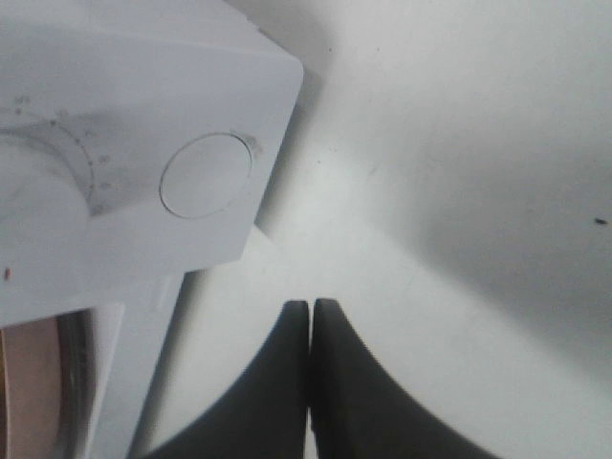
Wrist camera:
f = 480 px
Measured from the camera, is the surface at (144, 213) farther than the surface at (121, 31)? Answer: yes
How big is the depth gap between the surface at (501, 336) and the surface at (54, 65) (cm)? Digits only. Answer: 2.5
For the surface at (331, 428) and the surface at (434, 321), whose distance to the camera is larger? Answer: surface at (434, 321)
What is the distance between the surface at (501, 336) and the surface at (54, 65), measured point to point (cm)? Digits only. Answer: 14.0
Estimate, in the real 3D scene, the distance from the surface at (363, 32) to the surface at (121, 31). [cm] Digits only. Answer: 8.3
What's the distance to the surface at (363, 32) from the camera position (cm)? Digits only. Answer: 16.8
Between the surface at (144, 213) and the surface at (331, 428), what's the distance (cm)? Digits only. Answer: 10.5
